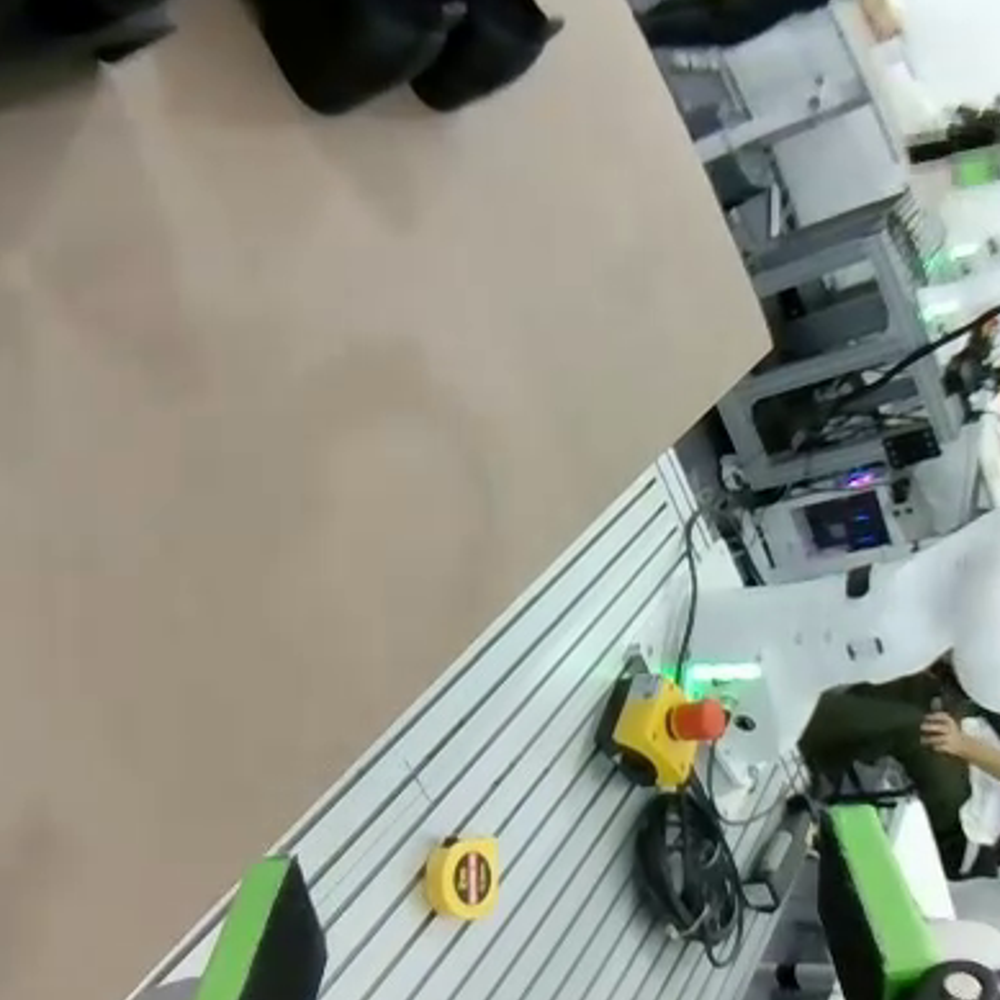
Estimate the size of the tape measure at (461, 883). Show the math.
True size ≈ 5.9 cm
Endpoints: (461, 839), (461, 919)
Size in the image = 919 - 839 = 80 px
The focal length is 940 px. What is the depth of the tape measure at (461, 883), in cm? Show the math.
Depth = focal length * true size / size in the image = 940 * 5.9 / 80 = 69.3 cm
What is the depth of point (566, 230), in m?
0.690
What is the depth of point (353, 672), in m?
0.463
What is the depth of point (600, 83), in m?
0.776
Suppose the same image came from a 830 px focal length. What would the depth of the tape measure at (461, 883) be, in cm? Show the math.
Depth = focal length * true size / size in the image = 830 * 5.9 / 80 = 61.2 cm
